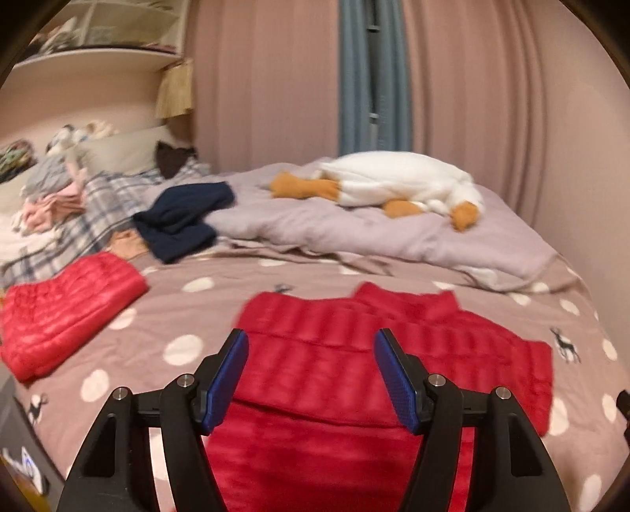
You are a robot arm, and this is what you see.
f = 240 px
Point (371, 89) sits 39.9 in from the camera.
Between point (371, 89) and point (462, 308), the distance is 47.7 in.
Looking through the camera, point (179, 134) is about 53.5 in away.
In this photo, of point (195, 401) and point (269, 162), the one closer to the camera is point (195, 401).
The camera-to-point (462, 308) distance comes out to 15.6 in.
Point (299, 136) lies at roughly 48.6 in from the camera.
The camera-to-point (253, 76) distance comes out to 42.5 in.
